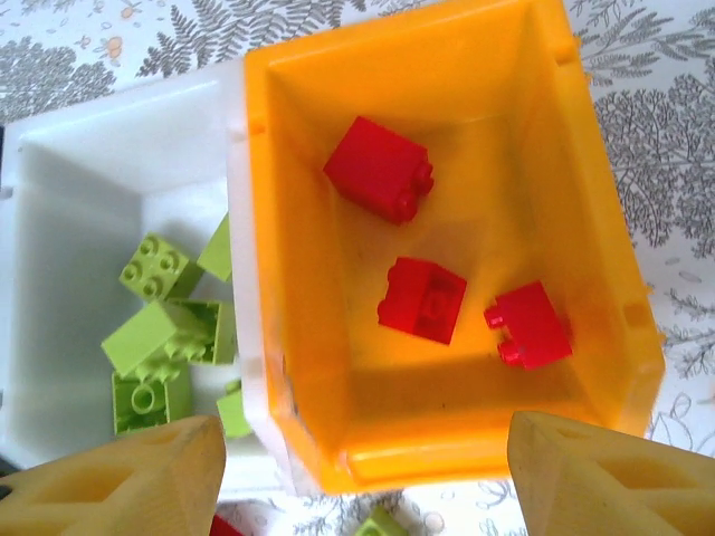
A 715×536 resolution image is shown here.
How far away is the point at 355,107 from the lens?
197 mm

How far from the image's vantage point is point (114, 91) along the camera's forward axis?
29.1cm

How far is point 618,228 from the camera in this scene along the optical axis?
0.132m

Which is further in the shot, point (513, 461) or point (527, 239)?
point (527, 239)

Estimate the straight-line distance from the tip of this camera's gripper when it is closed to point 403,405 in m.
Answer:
0.120

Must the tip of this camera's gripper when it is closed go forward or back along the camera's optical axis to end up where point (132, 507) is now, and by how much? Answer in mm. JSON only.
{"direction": "back", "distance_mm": 34}

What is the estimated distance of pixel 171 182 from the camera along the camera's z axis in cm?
25.2

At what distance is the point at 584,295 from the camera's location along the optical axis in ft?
0.503

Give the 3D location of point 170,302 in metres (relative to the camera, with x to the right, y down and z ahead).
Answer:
(-0.097, 0.018, 0.222)

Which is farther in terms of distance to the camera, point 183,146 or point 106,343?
point 183,146

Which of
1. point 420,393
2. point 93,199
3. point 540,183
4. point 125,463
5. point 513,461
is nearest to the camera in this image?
point 125,463

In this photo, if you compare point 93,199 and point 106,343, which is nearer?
point 106,343

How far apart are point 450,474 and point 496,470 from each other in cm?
1.7

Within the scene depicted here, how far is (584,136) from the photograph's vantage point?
140 mm

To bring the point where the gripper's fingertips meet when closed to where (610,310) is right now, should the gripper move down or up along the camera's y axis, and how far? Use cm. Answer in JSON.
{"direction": "up", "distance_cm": 2.2}

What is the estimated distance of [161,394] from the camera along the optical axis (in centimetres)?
22.1

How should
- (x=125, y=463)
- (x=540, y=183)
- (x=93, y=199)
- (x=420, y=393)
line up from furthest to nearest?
(x=93, y=199) > (x=420, y=393) > (x=540, y=183) > (x=125, y=463)

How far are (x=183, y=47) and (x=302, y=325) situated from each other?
22.5 cm

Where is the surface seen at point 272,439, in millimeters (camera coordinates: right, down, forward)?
(-32, 61, 155)

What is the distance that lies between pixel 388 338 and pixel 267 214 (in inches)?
3.62

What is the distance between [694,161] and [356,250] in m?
0.165

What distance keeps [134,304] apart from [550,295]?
22.5 centimetres

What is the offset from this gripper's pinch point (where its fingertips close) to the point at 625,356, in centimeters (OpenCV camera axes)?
(7.7, -0.9, 3.4)

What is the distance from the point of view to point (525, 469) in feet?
0.280

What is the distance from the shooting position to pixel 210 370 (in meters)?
0.236

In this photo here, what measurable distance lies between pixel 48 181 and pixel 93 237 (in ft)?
0.118

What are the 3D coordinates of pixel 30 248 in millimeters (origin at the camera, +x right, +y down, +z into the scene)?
(-151, -9, 197)
